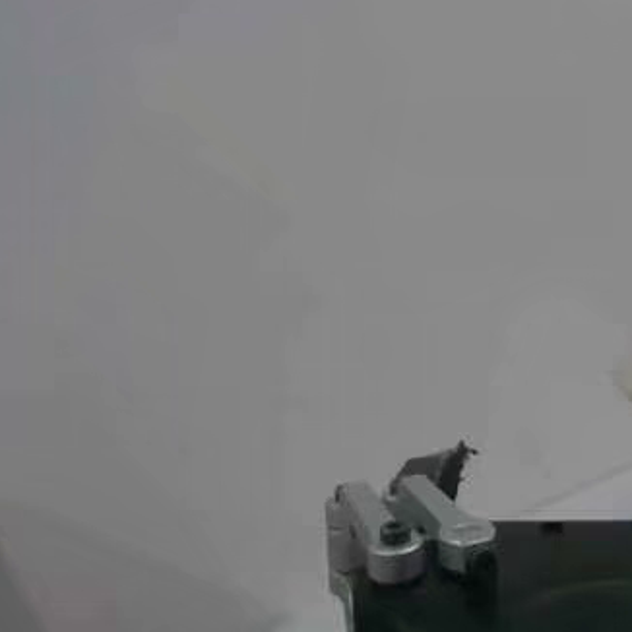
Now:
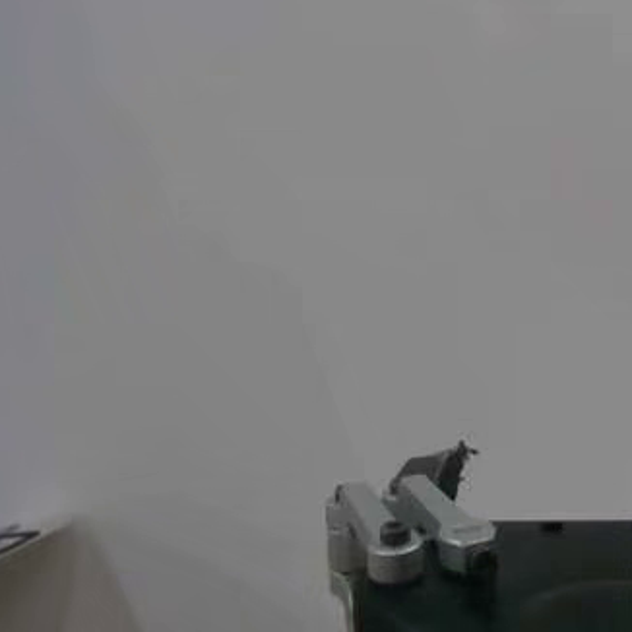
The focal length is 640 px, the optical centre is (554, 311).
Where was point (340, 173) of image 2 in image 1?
[260, 119]
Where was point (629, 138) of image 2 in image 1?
[571, 89]
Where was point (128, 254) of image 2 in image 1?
[20, 205]
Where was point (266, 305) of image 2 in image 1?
[181, 261]
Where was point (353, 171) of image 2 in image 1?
[275, 117]
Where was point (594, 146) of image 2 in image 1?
[534, 96]
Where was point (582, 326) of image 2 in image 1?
[522, 285]
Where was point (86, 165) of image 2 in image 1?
out of view
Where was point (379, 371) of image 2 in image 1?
[307, 332]
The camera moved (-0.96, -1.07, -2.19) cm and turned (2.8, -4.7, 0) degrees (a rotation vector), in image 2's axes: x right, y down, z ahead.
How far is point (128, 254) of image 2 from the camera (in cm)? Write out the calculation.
In image 1: (20, 205)
Lens distortion: too large to triangulate
Estimated depth ≈ 65.8 cm
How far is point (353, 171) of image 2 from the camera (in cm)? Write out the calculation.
In image 1: (275, 117)
Lens distortion: small
Without the rotation = (275, 117) rotated by (-2.8, 4.7, 0) degrees = (339, 156)
Shift in y = 156 - 171 = -15 px
Pixels from centre = 156 - 311 = -155 px
Depth = (focal length · move down - pixels from centre · move ahead) / shift = (640 · (-1.07) - (-155) · (-2.19)) / (-15) = (-684.8 - 339.45) / (-15) = -1024.25 / (-15) = 68.3 cm
